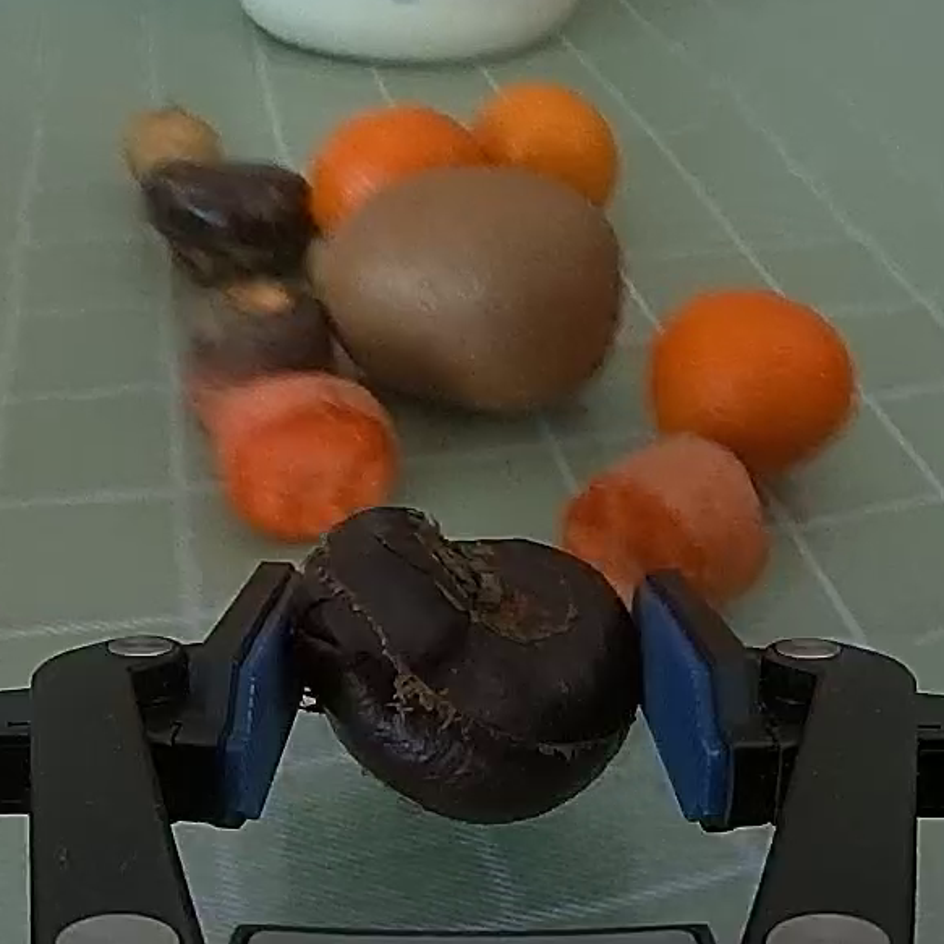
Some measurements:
How wide should I open the fingers to get around the dark wrinkled fruit at (x=470, y=672)? Report lengths in cm. Just the number.
3.7
